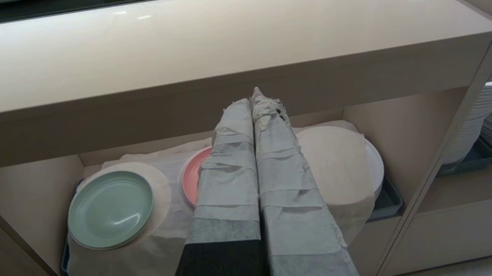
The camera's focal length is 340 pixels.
Operator: What distance is the mint-green plate from the camera at (metres)? Leave out the unit.
Robot: 0.764
Operator: would the mint-green plate be more than 0.1 metres across
(Y/N)
Robot: Y
